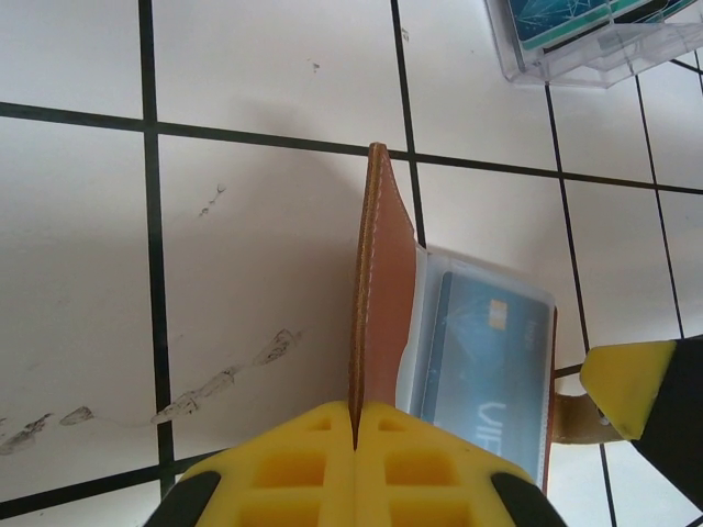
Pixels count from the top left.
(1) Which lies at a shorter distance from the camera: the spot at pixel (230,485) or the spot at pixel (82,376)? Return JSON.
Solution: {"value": "spot at pixel (230,485)"}
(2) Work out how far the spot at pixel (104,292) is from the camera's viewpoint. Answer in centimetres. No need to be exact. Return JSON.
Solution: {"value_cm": 12}
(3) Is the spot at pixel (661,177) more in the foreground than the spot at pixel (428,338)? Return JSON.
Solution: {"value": false}
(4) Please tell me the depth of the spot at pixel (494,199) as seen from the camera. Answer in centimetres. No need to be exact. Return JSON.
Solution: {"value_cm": 20}
